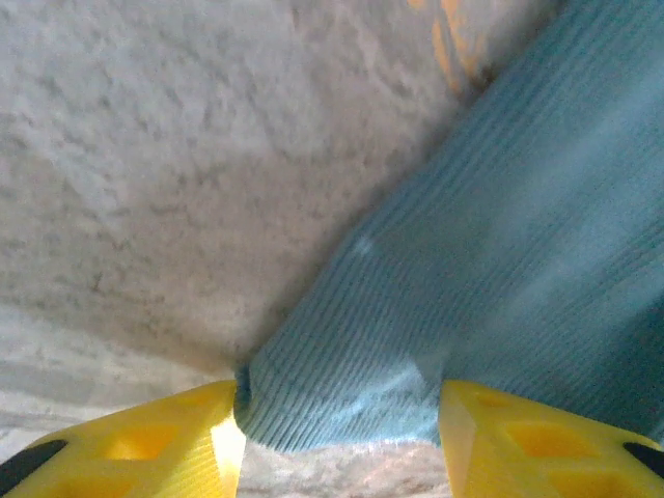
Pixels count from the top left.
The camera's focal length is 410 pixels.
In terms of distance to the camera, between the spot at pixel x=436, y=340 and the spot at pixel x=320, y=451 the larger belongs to the spot at pixel x=320, y=451.
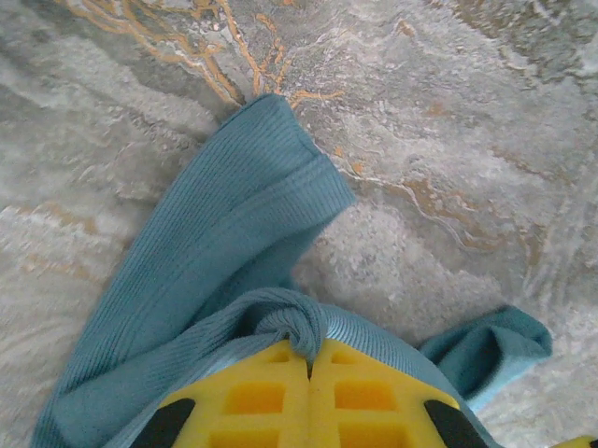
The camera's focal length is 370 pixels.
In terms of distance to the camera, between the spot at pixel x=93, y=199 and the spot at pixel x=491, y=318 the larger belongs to the spot at pixel x=491, y=318.
